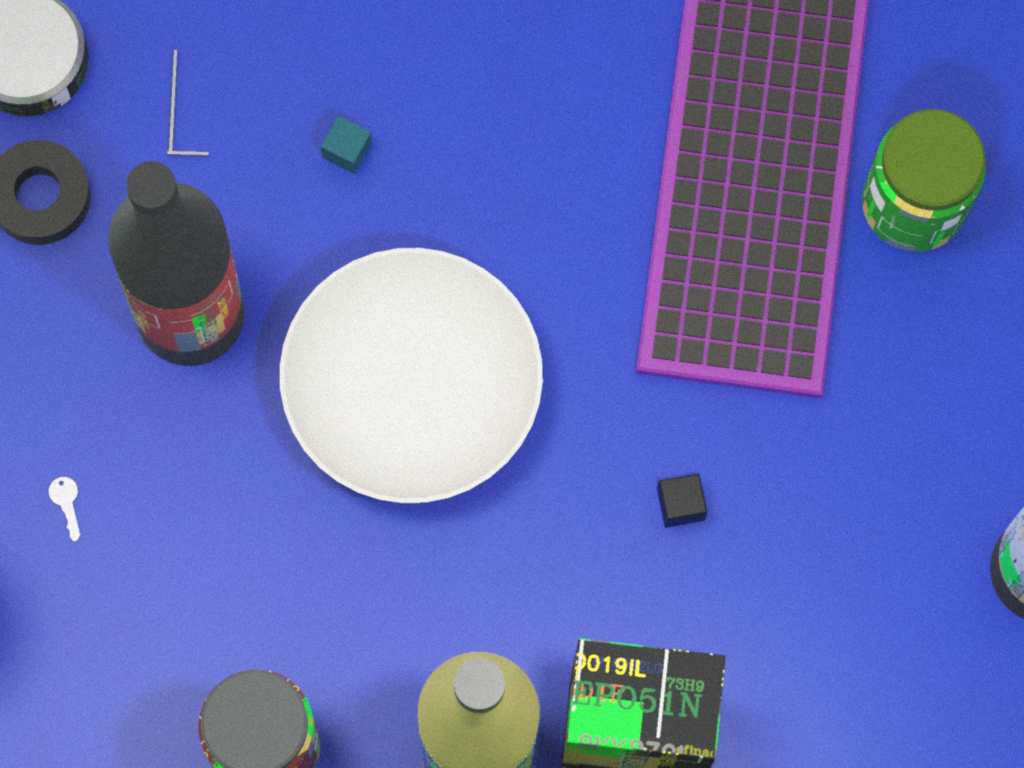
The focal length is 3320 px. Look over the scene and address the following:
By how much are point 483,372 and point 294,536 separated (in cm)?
17.3

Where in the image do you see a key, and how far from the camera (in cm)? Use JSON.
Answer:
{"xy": [65, 502], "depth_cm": 228.0}

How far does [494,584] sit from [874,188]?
1.234 feet

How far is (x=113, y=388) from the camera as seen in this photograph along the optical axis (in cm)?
230.4

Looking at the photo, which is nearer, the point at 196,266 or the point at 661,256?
the point at 196,266

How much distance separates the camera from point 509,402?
2.28m

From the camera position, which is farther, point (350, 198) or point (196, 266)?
point (350, 198)

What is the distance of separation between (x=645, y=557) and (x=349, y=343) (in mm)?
253

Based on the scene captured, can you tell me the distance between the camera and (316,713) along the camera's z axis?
225.1 centimetres

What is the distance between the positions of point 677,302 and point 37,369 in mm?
447

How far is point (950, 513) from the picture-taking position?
7.516 feet

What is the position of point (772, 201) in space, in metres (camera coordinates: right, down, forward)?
(0.182, -0.128, 2.325)

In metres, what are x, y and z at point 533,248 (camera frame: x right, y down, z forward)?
(0.015, -0.095, 2.332)

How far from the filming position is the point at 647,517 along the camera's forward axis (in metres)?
2.29

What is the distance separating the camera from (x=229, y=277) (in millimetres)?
2189

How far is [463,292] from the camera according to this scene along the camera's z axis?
229.5cm

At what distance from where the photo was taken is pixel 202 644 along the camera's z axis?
2.26 metres
